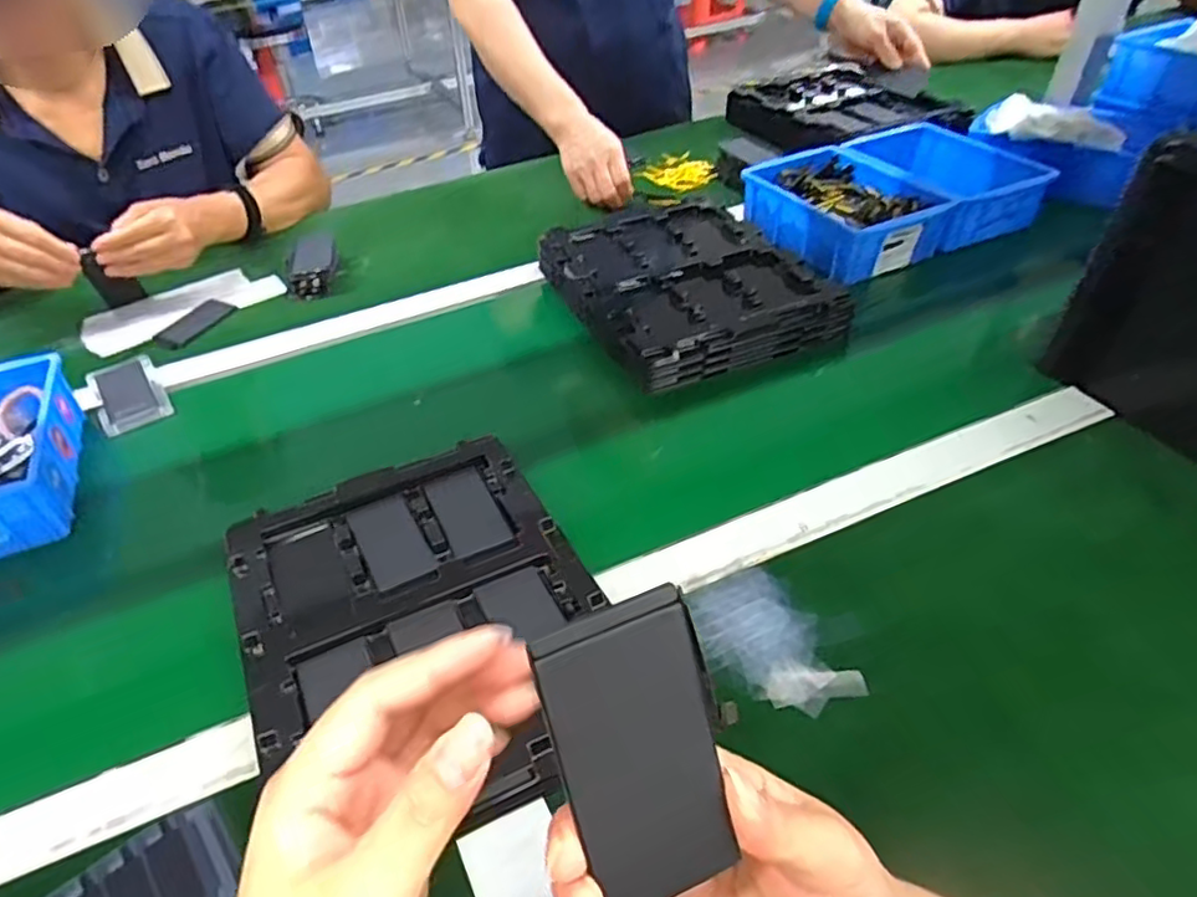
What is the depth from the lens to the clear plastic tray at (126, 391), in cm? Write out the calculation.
Edge pixels: (97, 418), (166, 391)
True size across the view ≈ 7.3 cm
Size in the image = sqrt((166 - 97)^2 + (418 - 391)^2) = 74 px
Focal length ≈ 710 px
Depth = focal length * true size / size in the image = 710 * 7.3 / 74 = 70.0 cm
